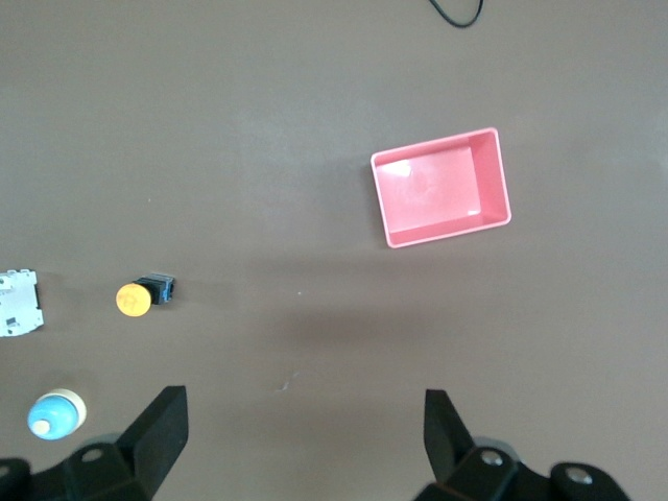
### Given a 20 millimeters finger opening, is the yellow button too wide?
yes

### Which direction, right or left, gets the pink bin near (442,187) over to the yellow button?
left

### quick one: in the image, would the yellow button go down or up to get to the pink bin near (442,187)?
up

